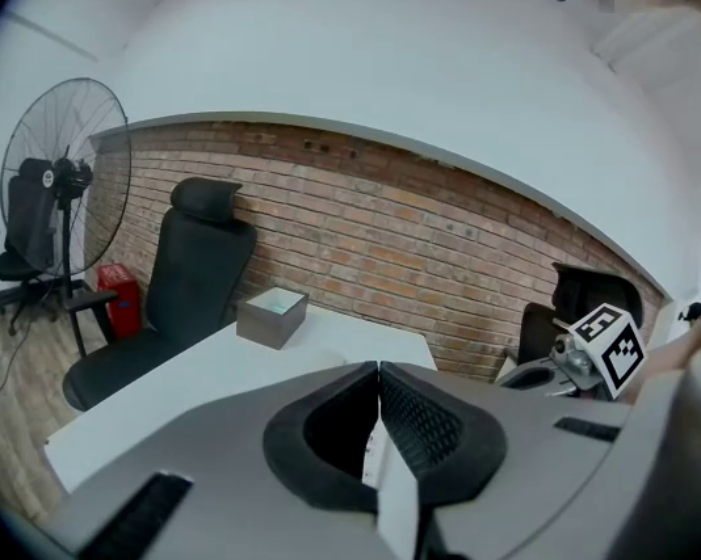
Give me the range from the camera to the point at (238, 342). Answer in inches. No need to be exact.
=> 18in
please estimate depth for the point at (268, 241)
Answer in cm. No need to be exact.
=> 81cm
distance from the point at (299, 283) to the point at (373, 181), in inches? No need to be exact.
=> 20in
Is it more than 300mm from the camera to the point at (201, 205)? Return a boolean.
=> true
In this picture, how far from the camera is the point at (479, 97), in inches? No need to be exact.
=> 18in
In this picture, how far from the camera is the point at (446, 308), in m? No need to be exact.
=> 0.77m
